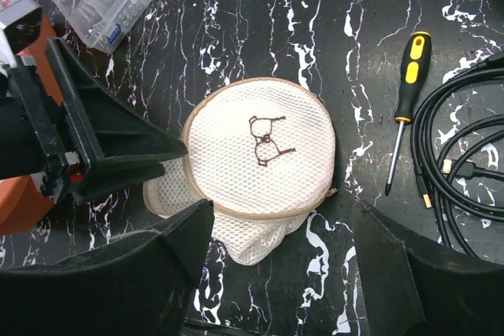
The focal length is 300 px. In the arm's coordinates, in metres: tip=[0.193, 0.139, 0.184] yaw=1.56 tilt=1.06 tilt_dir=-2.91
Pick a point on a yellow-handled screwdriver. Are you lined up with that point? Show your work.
Yellow-handled screwdriver: pixel (418, 48)
Going straight down, the gripper lands at: (353, 209)
Offset right in the picture ~ 0.070 m
Offset up in the picture ~ 0.147 m
Picture right, in the arm's axes = (cos(yaw), sin(yaw)) = (cos(1.56), sin(1.56)) = (0.011, 1.000)
Picture up, in the arm's axes = (-sin(yaw), cos(yaw)) = (-1.000, 0.011)
Move = offset right * picture right + offset up * picture up = 0.070 * (0.011, 1.000) + 0.147 * (-1.000, 0.011) = (-0.146, 0.072) m
New position = tip + move = (0.193, 0.139) + (-0.146, 0.072) = (0.047, 0.211) m
Distance to move = sqrt((-0.146)**2 + 0.072**2) = 0.163 m
Lined up (within 0.02 m)? 0.163 >= 0.02, so no
